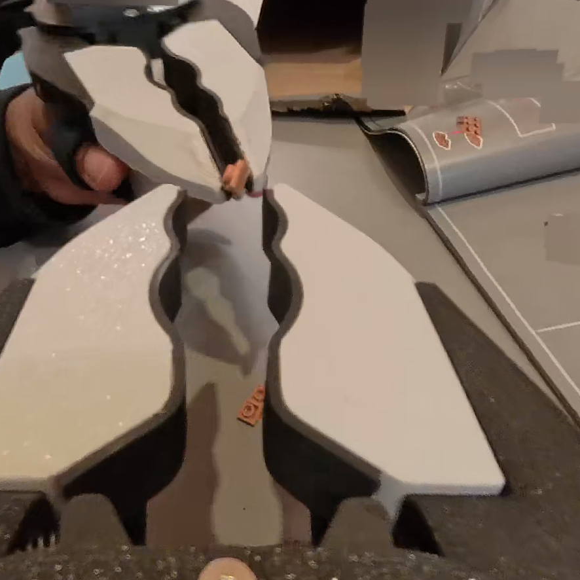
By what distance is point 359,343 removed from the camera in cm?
8.6

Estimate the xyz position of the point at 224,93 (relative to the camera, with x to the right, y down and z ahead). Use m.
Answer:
(-0.023, -0.066, 0.167)

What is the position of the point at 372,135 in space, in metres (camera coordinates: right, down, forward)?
(0.052, -0.107, 0.356)

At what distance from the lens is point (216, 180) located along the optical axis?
150 millimetres

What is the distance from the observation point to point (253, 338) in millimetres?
240

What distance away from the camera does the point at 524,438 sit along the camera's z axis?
0.076 m

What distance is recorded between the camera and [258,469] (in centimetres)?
19.6

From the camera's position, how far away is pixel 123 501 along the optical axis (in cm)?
7.3

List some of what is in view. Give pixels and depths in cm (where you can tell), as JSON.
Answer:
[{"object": "grey table", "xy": [359, 165], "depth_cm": 33.2}, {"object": "curled grey instruction booklet", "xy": [550, 139]}]

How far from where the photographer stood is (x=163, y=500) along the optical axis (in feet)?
0.628

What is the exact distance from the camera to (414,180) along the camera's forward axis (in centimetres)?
31.3
